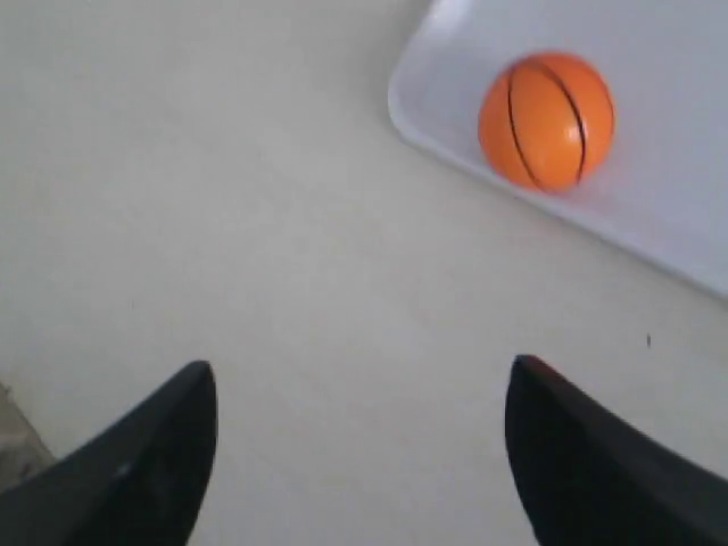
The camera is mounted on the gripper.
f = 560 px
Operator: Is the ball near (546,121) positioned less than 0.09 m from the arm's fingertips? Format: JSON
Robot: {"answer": false}
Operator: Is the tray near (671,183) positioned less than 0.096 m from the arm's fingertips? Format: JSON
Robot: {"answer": false}
